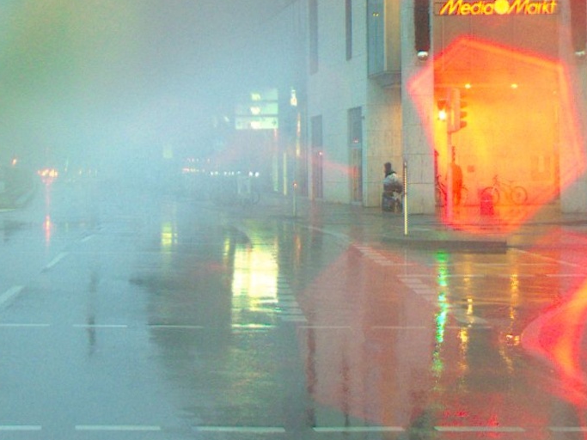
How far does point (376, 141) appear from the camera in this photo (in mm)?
51574

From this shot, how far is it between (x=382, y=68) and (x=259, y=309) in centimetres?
1062

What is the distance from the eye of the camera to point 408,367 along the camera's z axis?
46.0 m

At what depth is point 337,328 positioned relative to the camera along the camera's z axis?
186ft

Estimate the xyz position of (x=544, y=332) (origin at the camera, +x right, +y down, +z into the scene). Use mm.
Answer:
(2298, 982, 13137)

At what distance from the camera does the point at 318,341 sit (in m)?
56.9

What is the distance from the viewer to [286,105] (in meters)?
56.9

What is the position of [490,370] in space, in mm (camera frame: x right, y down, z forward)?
(6829, 5004, 49750)

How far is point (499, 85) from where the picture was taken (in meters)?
51.8

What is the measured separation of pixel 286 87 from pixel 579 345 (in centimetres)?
4569

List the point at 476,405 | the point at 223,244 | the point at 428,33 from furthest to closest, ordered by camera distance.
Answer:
the point at 223,244 > the point at 428,33 > the point at 476,405

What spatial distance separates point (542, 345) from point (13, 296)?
6.07 m

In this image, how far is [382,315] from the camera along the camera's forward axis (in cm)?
5175

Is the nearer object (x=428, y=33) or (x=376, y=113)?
(x=428, y=33)

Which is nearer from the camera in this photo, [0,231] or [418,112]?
[418,112]

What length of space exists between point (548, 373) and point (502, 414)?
2.52 m

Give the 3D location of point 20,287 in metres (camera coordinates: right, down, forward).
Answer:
(-3.20, 0.76, 16.09)

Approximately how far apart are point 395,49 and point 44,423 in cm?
4189

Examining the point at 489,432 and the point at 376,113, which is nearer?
the point at 489,432

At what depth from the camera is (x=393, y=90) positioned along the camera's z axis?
51618 mm

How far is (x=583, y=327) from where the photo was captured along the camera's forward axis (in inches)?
514

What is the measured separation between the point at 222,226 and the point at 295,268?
339 cm

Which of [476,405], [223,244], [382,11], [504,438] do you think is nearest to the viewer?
[504,438]
